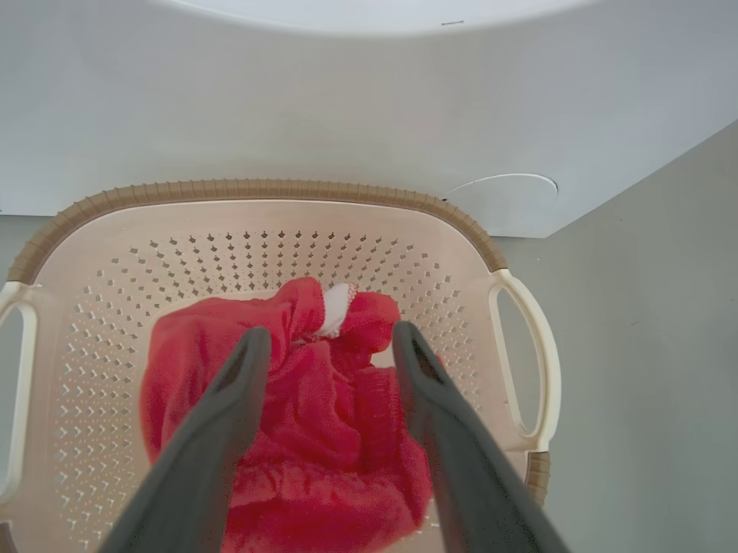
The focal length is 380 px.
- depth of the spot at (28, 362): 17.4 centimeters
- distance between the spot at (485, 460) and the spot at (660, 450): 44.8 centimeters
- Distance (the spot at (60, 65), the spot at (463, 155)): 23.9 centimeters
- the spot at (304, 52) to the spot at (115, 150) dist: 14.0 centimeters
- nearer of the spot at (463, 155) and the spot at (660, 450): the spot at (463, 155)
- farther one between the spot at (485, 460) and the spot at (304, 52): the spot at (304, 52)
